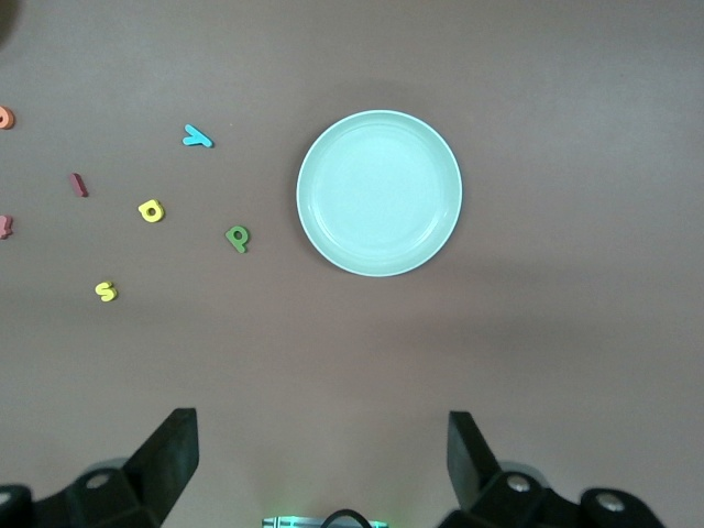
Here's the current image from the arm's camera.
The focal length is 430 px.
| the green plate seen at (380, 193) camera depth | 52.9 centimeters. |
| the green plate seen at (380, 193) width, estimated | 20.0 centimeters. |
